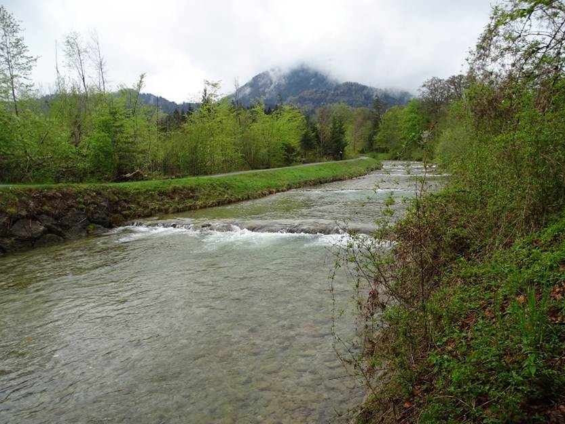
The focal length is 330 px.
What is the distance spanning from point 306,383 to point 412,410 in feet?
5.62

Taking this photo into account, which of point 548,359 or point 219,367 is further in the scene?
point 219,367

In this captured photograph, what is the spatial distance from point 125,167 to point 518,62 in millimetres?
23751

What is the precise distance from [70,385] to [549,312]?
230 inches

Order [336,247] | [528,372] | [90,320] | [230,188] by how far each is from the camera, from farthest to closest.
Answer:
[230,188]
[336,247]
[90,320]
[528,372]

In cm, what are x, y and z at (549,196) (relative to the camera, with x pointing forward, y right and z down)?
(493, 398, -23)

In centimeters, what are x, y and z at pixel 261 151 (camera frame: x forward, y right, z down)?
(4062, -263, -748)

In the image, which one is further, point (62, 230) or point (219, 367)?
point (62, 230)

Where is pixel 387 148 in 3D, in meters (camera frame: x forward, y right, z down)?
(76.56, 24.32, -14.72)

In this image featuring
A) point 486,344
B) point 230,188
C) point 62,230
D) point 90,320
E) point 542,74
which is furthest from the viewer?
point 230,188

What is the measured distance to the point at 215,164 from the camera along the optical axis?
3381 cm

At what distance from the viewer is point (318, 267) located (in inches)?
351

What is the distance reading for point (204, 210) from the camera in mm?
19797

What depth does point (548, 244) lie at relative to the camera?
4.18m

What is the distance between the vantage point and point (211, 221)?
50.7 feet

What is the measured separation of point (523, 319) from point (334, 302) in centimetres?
379

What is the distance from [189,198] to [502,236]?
18.6m

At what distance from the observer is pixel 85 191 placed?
1644 centimetres

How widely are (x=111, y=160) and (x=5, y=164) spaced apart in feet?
18.4

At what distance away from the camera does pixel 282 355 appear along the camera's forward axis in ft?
16.5

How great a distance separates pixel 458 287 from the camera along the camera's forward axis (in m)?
4.10

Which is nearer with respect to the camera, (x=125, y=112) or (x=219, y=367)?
(x=219, y=367)

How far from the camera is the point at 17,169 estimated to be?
18.5 m
